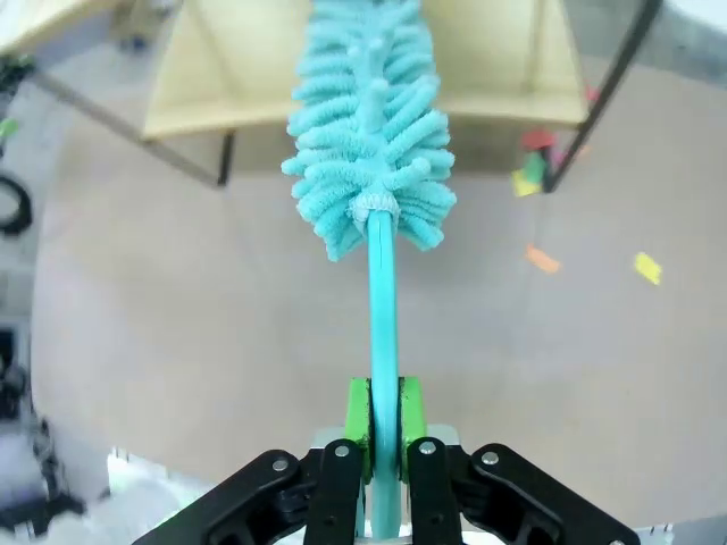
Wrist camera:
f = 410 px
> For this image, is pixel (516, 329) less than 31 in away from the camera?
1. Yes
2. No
1. Yes
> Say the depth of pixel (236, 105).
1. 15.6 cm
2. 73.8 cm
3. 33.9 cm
3. 33.9 cm
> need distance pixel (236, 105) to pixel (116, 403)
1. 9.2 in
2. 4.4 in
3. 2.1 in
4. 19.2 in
4. 19.2 in
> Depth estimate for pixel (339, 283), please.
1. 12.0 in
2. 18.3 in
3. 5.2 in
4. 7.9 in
2. 18.3 in
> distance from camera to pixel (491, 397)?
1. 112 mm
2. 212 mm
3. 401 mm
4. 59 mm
3. 401 mm
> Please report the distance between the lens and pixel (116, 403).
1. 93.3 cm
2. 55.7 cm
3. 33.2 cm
2. 55.7 cm
